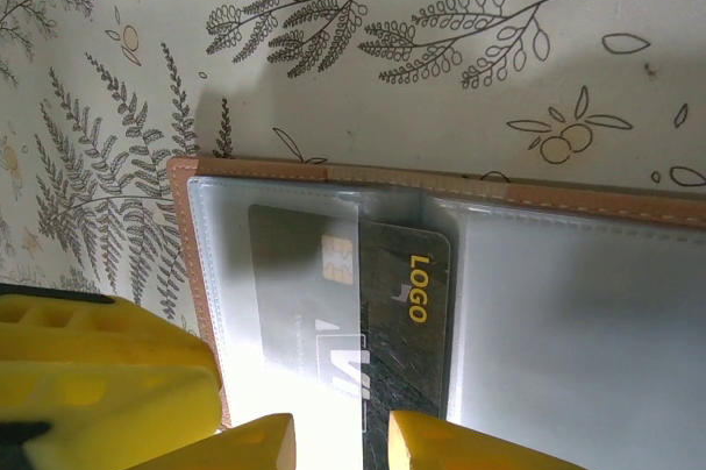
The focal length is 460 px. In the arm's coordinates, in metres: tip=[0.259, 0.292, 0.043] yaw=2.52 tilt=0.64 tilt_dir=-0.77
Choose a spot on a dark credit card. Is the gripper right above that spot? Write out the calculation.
Dark credit card: pixel (376, 349)
Where the gripper would land: (396, 382)
Error right in the picture ≈ -0.005 m
Error up in the picture ≈ 0.007 m
Picture right, in the arm's axes = (cos(yaw), sin(yaw)) = (cos(2.52), sin(2.52)) = (-0.813, 0.582)
Picture up, in the arm's axes = (-sin(yaw), cos(yaw)) = (-0.582, -0.813)
Move = error right * picture right + error up * picture up = -0.005 * (-0.813, 0.582) + 0.007 * (-0.582, -0.813) = (0.000, -0.009) m
New position = tip + move = (0.259, 0.292) + (0.000, -0.009) = (0.259, 0.283) m
Length of the move = sqrt(0.000^2 + (-0.009)^2) = 0.009 m
Lined up (within 0.02 m)? 0.009 < 0.02, so yes
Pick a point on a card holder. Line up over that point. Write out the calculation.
Card holder: pixel (575, 354)
Where the gripper would land: (396, 382)
Error right in the picture ≈ 0.037 m
Error up in the picture ≈ 0.020 m
Picture right, in the arm's axes = (cos(yaw), sin(yaw)) = (cos(2.52), sin(2.52)) = (-0.813, 0.582)
Picture up, in the arm's axes = (-sin(yaw), cos(yaw)) = (-0.582, -0.813)
Move = error right * picture right + error up * picture up = 0.037 * (-0.813, 0.582) + 0.020 * (-0.582, -0.813) = (-0.042, 0.005) m
New position = tip + move = (0.259, 0.292) + (-0.042, 0.005) = (0.217, 0.297) m
Length of the move = sqrt((-0.042)^2 + 0.005^2) = 0.042 m
Lined up before moving (within 0.02 m)? 0.042 >= 0.02, so no
